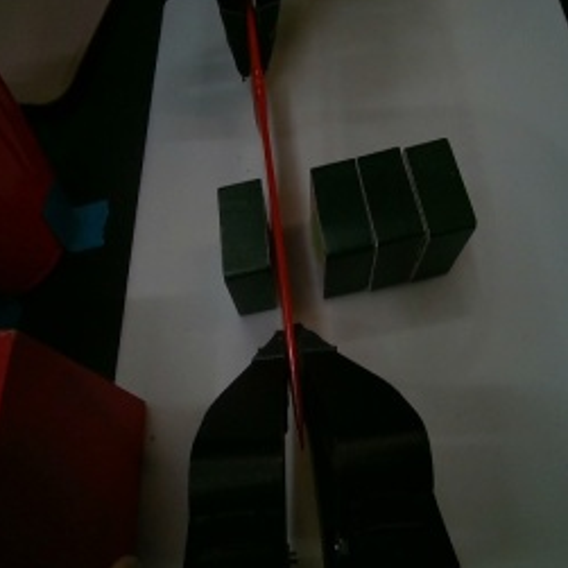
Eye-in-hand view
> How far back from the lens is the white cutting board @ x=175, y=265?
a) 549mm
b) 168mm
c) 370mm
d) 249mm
b) 168mm
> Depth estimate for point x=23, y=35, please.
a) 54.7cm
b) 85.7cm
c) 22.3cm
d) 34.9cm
c) 22.3cm
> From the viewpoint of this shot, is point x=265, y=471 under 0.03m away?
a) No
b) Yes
a) No
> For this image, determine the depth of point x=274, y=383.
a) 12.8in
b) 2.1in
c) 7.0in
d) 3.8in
d) 3.8in
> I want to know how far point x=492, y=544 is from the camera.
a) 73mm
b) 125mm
b) 125mm
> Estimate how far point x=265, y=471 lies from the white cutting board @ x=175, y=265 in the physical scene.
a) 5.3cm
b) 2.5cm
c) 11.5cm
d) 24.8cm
c) 11.5cm
